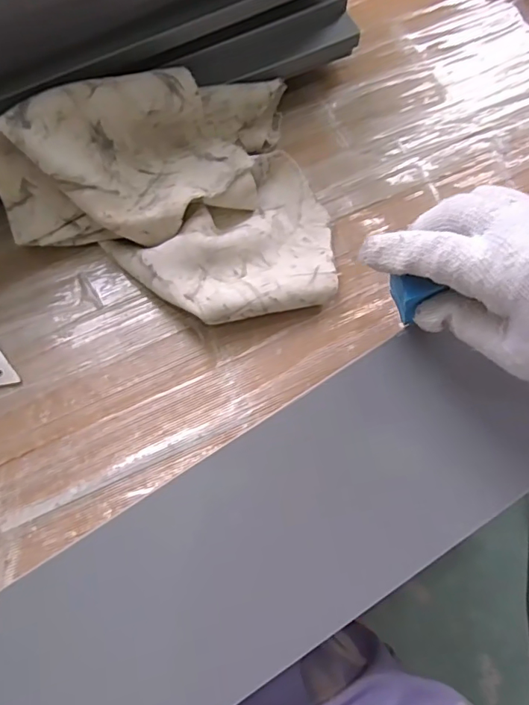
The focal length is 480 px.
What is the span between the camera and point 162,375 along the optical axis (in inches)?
12.89

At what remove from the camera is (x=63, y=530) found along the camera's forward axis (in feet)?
0.97

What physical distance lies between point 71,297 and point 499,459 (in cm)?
30.9

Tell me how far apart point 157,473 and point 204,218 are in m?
0.18

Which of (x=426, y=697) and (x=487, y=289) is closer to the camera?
(x=487, y=289)

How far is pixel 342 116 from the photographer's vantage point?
0.39m

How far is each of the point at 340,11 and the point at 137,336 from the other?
0.954 ft

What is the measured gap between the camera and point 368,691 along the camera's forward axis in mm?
329

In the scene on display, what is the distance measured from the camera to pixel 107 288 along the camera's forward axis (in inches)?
13.62

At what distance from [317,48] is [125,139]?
0.17m

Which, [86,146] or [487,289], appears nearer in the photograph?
[487,289]

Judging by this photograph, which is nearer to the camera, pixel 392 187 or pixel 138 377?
pixel 138 377

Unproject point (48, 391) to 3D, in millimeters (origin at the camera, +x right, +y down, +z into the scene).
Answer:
(-148, 27, 322)

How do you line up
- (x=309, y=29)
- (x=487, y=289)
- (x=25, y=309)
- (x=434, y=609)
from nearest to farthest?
(x=487, y=289), (x=25, y=309), (x=309, y=29), (x=434, y=609)

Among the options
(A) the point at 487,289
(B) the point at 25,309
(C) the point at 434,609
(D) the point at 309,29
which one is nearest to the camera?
(A) the point at 487,289

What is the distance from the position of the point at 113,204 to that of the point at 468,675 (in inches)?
44.97

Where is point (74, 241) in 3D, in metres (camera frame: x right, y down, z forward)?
(-0.138, -0.080, 0.349)

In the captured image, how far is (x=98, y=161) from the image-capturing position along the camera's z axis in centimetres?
31.8

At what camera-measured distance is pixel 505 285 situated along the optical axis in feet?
0.69

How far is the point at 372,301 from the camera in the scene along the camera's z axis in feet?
1.14

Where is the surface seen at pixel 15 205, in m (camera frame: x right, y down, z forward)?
(-0.166, -0.097, 0.320)

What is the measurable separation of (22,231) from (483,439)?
33.6cm

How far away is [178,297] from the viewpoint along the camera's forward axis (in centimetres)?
31.3
